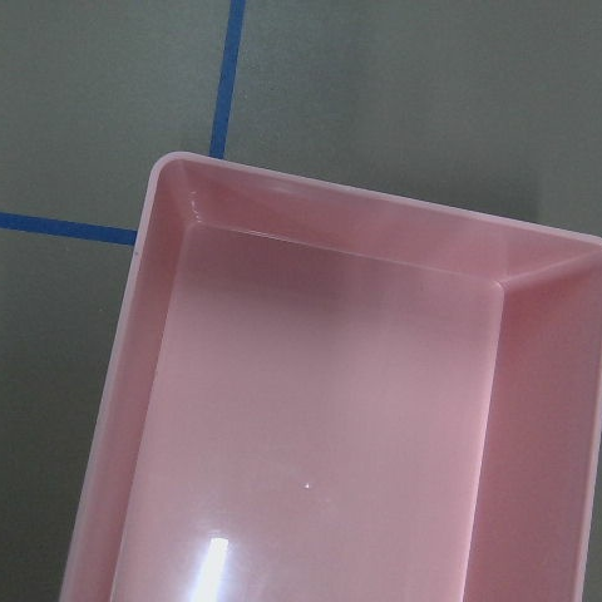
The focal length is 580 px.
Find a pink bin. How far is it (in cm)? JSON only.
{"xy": [353, 400], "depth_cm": 38.1}
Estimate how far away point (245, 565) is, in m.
0.366
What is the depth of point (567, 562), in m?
0.297
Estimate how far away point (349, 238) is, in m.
0.366
